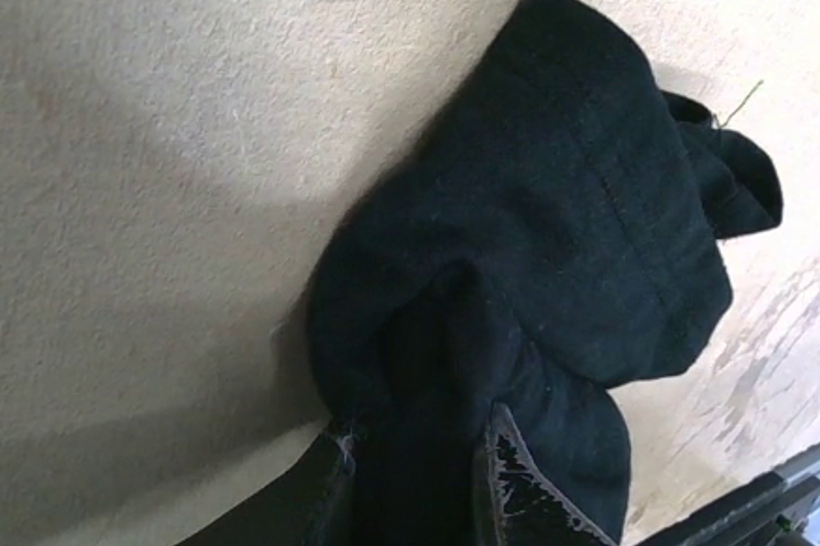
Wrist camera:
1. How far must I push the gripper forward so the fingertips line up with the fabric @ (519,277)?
0.8 inches
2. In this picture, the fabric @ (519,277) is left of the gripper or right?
Right
